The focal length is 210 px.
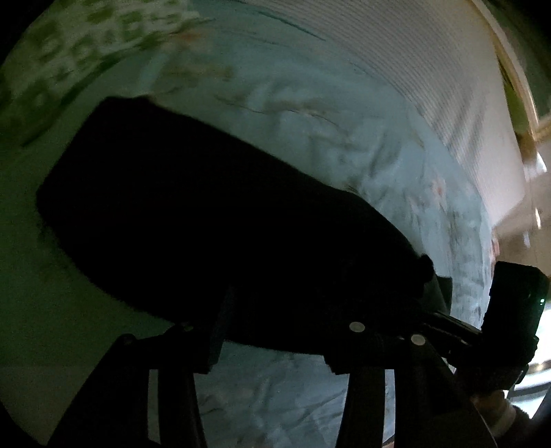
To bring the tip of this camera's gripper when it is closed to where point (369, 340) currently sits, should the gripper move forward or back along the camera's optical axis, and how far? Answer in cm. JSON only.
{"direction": "back", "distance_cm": 6.3}

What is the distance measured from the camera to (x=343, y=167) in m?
0.256

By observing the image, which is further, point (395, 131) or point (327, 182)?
point (395, 131)

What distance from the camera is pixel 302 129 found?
0.790ft

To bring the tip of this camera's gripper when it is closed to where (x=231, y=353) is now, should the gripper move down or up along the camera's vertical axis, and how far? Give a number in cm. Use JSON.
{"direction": "down", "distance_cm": 6.5}

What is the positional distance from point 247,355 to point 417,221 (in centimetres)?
34.1

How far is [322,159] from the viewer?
0.243 meters

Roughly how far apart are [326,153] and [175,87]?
198mm

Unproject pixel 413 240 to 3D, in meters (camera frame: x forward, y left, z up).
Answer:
(0.290, -0.230, -0.017)

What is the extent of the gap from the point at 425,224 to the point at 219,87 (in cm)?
40.4

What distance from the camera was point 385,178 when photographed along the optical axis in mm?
292

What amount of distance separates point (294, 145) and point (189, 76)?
0.509 ft

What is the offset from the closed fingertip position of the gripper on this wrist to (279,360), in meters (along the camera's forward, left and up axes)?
(0.032, -0.007, -0.080)

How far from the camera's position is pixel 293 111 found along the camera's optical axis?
242 millimetres

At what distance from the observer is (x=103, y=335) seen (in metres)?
0.106

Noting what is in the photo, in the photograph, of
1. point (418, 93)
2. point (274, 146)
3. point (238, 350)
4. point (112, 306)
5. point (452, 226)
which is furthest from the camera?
point (452, 226)

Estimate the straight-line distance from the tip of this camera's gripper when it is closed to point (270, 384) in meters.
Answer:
0.103

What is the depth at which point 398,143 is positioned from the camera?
1.070 ft

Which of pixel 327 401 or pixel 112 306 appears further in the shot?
pixel 327 401

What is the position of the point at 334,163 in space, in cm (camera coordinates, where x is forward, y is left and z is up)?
(25.0, -7.7, 8.3)

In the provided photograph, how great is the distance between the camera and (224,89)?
0.675 feet

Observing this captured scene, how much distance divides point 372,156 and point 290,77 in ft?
0.563

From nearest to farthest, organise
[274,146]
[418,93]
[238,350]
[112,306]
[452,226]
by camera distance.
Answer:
[112,306] → [238,350] → [274,146] → [418,93] → [452,226]

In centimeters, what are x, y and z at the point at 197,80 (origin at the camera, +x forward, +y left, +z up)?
(19.3, 8.7, 17.6)

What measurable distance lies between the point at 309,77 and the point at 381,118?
153mm

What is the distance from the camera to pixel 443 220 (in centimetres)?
38.5

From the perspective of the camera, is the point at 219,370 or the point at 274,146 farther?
the point at 274,146
